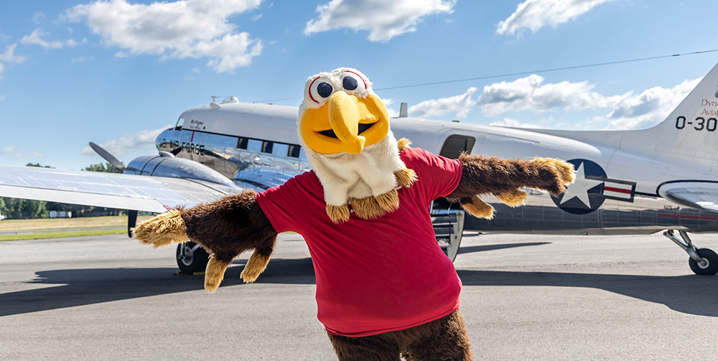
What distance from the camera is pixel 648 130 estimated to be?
696 centimetres

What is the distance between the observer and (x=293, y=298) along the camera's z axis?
19.1 ft

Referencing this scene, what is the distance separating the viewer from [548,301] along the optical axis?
5.41 metres

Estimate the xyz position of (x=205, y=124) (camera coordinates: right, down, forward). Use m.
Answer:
(-3.95, -1.44, 10.98)

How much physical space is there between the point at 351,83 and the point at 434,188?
0.71m

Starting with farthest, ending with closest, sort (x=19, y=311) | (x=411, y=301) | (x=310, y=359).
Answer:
(x=19, y=311)
(x=310, y=359)
(x=411, y=301)

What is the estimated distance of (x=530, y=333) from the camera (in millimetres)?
4211

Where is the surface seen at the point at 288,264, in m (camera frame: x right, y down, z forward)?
(-1.49, 1.77, 8.98)

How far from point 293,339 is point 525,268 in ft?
17.6

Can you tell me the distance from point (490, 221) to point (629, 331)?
3.20 m

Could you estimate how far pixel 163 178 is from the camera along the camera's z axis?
8.68 metres

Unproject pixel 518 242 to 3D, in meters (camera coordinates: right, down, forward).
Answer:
(4.71, 1.85, 12.62)

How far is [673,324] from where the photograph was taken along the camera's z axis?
4387 mm

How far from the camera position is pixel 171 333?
447 cm

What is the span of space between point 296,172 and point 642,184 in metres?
6.27

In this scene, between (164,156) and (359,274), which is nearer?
(359,274)

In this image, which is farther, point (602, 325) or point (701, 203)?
point (701, 203)

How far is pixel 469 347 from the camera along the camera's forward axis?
215cm

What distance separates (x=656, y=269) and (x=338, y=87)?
7.99 m

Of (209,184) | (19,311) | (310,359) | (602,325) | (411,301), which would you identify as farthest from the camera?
(209,184)

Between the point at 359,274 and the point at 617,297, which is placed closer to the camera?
the point at 359,274

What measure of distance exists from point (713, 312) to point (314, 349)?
4.49 metres

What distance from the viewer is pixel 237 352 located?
12.8 ft
